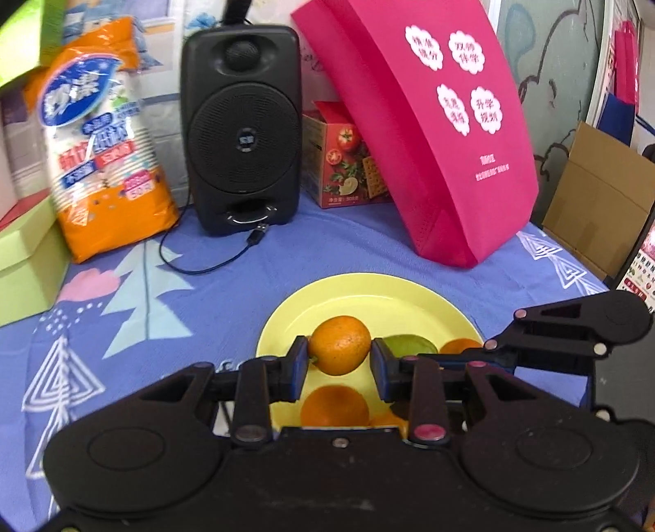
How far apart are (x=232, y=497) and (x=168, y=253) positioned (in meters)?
0.314

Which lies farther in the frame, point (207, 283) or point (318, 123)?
point (318, 123)

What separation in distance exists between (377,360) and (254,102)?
26.0 centimetres

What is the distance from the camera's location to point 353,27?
0.865ft

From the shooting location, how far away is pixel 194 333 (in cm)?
23.0

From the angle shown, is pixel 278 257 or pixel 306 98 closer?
pixel 278 257

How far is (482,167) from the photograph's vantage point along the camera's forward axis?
35.2 centimetres

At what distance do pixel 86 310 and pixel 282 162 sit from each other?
0.845ft

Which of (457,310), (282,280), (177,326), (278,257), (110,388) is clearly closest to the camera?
(110,388)

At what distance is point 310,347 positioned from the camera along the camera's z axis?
145 mm

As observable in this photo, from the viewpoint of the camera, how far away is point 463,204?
0.986ft

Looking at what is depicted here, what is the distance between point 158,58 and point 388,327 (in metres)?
0.412

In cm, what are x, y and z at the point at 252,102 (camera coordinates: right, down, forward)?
(-8.4, -16.3, 25.7)

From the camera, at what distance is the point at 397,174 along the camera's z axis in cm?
31.9

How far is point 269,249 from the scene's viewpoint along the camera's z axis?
0.321m

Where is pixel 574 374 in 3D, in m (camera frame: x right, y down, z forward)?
(0.124, 0.055, 0.118)

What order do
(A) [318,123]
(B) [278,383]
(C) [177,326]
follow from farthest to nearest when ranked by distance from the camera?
(A) [318,123]
(C) [177,326]
(B) [278,383]

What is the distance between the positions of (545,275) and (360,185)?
279 millimetres

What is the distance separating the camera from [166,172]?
1.182 feet

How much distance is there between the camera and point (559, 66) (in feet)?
1.958

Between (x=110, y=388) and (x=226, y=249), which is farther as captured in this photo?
(x=226, y=249)

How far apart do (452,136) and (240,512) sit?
0.369m

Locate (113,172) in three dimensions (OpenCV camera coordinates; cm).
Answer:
(-24.2, -10.5, 25.0)
